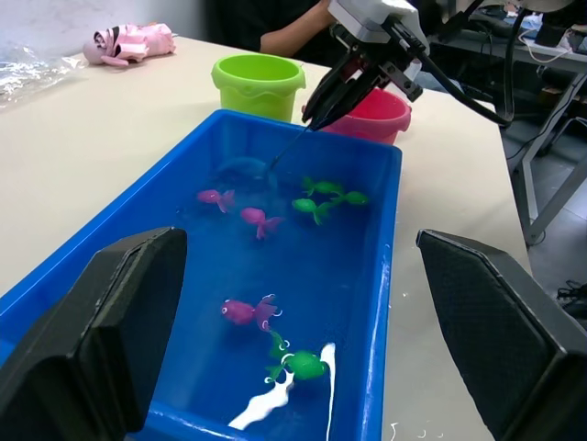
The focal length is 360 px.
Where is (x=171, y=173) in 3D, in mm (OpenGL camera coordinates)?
(-97, 38, -293)

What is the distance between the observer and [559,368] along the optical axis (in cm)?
5.4

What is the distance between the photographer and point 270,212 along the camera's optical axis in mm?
341

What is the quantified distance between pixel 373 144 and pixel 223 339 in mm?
222

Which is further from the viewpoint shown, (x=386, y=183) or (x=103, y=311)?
(x=386, y=183)

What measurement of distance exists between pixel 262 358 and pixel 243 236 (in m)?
0.118

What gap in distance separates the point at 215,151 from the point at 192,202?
6.4 centimetres

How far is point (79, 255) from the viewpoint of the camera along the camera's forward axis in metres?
0.212

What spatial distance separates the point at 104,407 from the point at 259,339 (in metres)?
0.181

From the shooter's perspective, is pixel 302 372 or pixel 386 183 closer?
pixel 302 372

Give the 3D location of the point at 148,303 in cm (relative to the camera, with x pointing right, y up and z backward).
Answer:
(-2.7, -1.6, -6.8)

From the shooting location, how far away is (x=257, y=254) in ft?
0.977

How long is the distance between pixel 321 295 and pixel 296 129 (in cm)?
17.1

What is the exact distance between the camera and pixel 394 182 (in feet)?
0.967

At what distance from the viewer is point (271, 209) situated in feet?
1.128

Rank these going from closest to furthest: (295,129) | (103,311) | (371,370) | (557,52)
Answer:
1. (103,311)
2. (371,370)
3. (295,129)
4. (557,52)

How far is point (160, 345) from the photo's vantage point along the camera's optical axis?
0.076 meters

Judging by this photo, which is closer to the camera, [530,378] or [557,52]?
[530,378]

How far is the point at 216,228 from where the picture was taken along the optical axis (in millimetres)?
319

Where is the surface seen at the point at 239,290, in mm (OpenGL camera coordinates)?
(-37, -51, -265)

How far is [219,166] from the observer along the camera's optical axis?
0.379 meters

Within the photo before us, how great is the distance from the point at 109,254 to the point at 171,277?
0.64 inches

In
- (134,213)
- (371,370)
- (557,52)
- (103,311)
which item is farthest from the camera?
(557,52)
